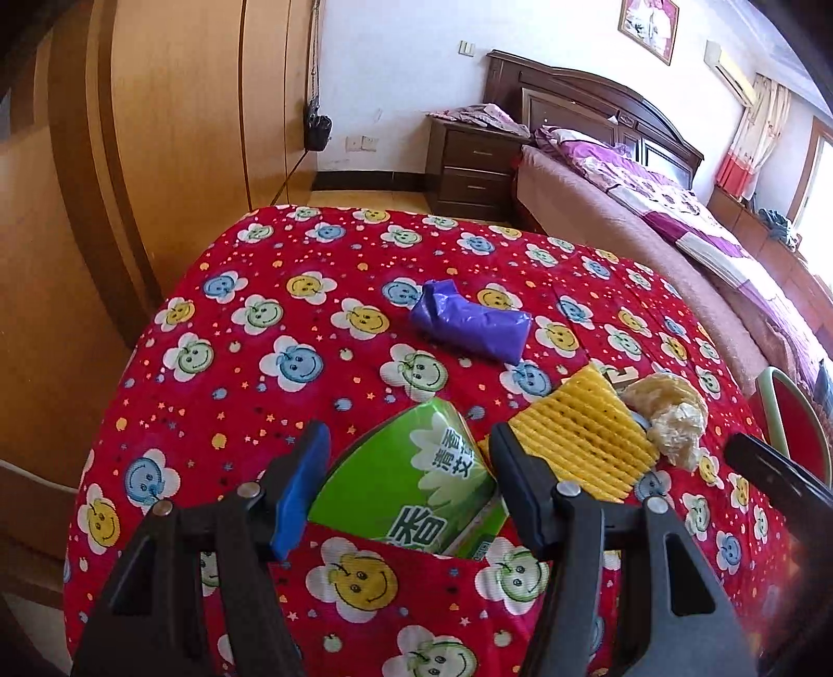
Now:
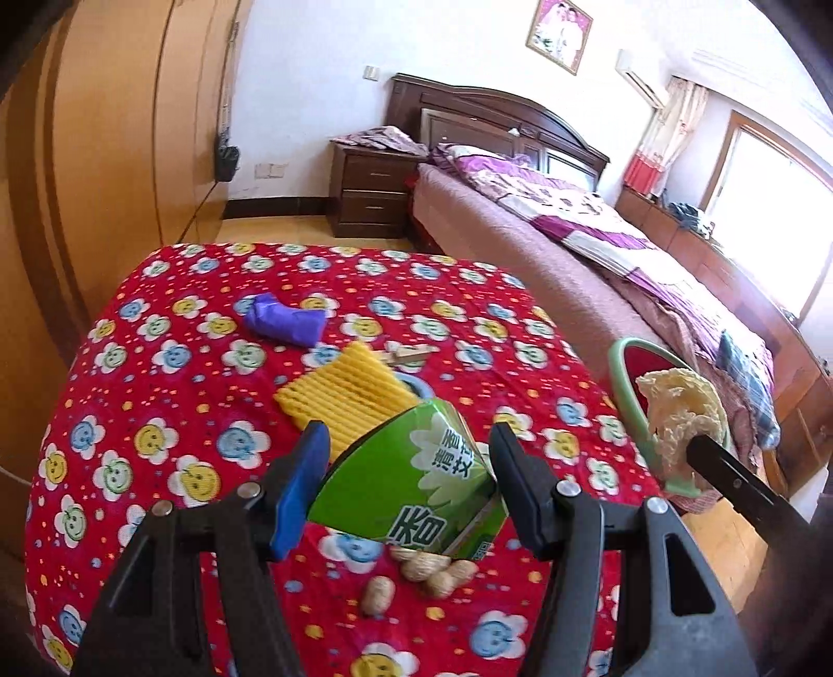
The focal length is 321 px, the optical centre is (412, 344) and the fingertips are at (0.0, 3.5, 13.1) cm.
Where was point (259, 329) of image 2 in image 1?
[436, 332]
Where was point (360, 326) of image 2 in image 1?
[552, 334]
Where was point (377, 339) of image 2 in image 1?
[577, 355]
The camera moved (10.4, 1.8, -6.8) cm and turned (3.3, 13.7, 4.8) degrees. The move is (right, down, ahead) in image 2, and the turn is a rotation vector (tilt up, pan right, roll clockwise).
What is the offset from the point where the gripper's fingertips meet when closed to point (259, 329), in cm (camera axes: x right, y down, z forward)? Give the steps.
Match in image 1: (436, 332)
Lens distortion: too large to triangulate
Estimated depth: about 26.6 cm
Right of the camera: about -13.9 cm
Down from the camera: about -1.4 cm
From the fingertips = (right, down, depth) - fingertips = (-13.9, -1.4, 26.6) - (0.0, 3.5, 13.1) = (-13.9, -4.9, 13.5) cm
Between the fingers? no
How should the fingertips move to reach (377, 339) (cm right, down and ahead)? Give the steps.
Match in image 1: (577, 355)
Lens distortion: too large to triangulate
Estimated depth: about 31.0 cm
Right of the camera = (x - centre x) * depth / focal length = (377 - 412) * 31.0 / 321 = -3.4 cm
Down from the camera = (y - centre y) * depth / focal length = (339 - 344) * 31.0 / 321 = -0.5 cm
From the fingertips = (right, down, depth) - fingertips = (-3.4, -0.5, 31.0) - (0.0, 3.5, 13.1) = (-3.4, -4.0, 17.9) cm
Between the fingers? no
